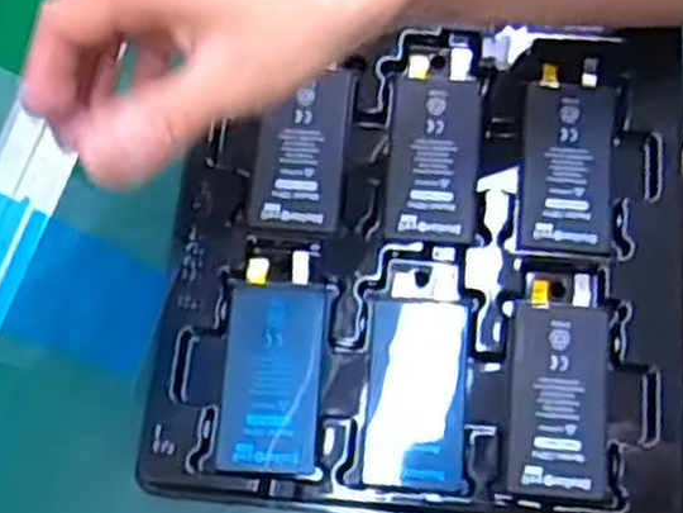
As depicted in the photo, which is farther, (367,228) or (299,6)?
(367,228)

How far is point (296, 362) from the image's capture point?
1.445 feet

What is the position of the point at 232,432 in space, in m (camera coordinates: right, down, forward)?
(-0.047, 0.076, 0.434)

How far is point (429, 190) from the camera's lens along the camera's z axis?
0.46 m

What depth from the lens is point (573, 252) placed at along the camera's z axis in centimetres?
44.4

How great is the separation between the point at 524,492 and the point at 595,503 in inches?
1.16

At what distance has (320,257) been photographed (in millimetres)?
454

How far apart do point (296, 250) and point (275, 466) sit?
0.315ft

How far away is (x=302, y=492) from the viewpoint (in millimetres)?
428

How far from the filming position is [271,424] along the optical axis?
43.4cm

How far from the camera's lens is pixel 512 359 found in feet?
1.43

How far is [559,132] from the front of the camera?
461mm

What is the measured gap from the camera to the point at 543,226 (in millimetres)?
449

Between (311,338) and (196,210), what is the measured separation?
7.9 centimetres

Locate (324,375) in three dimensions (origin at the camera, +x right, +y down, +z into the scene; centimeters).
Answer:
(-0.7, 5.2, 44.0)

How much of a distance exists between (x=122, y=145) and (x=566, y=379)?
0.22m

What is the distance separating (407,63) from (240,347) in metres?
0.16

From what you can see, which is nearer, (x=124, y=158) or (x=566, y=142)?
(x=124, y=158)

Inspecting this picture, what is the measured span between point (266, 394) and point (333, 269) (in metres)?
0.06

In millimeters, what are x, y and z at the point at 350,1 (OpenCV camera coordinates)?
(3, -84, 325)
